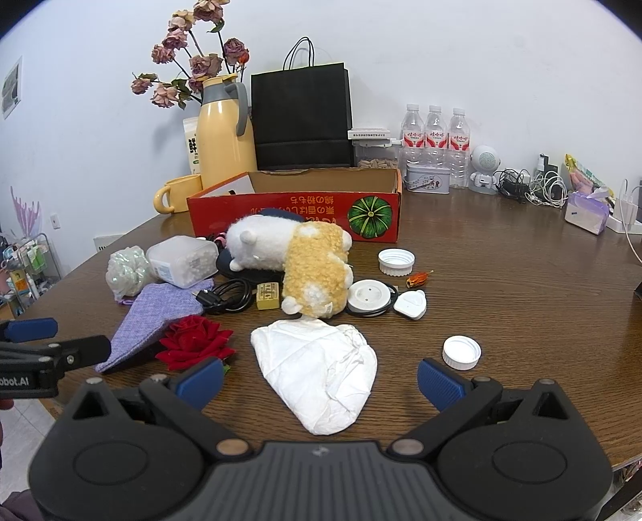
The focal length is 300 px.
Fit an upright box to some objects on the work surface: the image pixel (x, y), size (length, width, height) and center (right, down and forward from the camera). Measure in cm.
- white cloth: [325, 374], [10.5, 7.6, 1.8], [-0.1, 7.0, 20.3] cm

